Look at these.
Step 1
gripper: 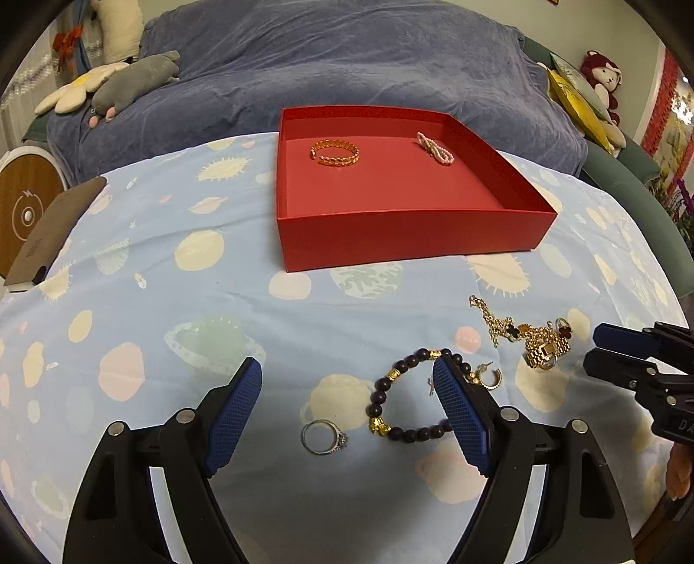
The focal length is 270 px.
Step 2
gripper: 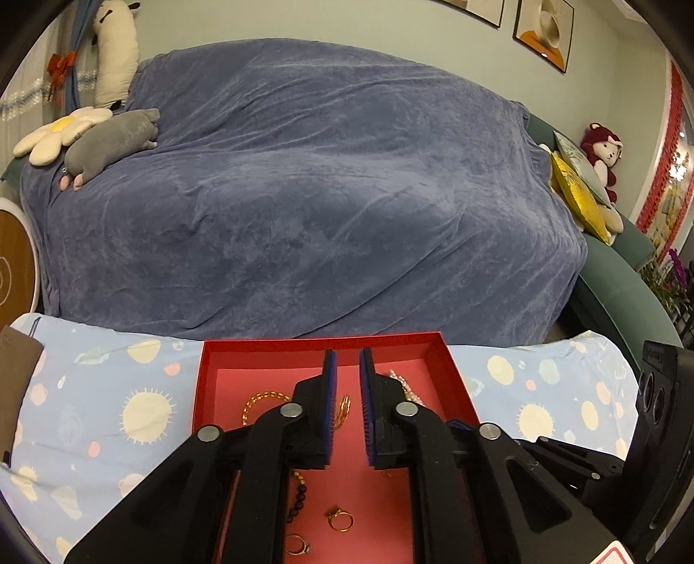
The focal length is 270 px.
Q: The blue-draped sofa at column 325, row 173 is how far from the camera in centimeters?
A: around 67.0 cm
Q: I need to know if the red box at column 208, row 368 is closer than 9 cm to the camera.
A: no
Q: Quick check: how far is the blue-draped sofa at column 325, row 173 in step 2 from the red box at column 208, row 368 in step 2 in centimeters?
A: around 59.9 cm
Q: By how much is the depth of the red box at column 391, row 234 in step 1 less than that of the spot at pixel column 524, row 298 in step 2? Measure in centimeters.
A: 62.8 cm
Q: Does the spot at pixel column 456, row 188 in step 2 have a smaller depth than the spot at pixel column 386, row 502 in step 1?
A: no
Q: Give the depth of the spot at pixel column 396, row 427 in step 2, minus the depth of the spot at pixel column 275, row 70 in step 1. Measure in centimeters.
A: -58.8 cm
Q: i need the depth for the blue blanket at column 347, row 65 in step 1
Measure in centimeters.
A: around 69.9 cm
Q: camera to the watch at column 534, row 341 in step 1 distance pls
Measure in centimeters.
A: around 16.8 cm
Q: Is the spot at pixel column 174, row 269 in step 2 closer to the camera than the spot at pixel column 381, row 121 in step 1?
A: no
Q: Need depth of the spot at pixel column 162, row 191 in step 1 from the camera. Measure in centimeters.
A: around 24.2 cm
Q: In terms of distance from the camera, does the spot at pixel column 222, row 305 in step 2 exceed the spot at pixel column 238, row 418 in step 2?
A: yes
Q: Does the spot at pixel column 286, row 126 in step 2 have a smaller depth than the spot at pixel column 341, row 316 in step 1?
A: no
